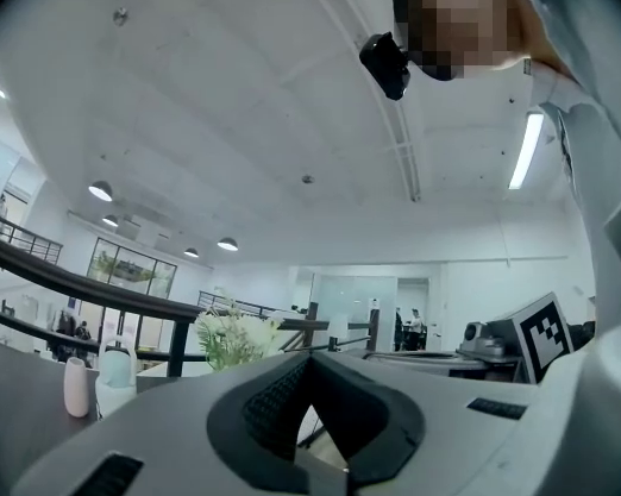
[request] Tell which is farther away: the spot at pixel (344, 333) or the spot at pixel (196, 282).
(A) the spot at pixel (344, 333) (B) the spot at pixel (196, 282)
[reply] B
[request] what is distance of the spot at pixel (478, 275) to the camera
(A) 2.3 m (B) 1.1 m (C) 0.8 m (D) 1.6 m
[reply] A
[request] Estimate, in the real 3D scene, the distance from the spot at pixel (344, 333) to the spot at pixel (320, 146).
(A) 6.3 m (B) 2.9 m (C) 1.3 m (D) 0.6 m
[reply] B
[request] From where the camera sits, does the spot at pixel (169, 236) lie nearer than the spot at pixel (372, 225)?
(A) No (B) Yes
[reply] A
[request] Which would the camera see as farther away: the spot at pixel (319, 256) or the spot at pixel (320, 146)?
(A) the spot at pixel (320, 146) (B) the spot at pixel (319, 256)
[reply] B
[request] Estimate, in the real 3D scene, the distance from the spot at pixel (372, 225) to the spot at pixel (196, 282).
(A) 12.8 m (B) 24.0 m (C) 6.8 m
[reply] C
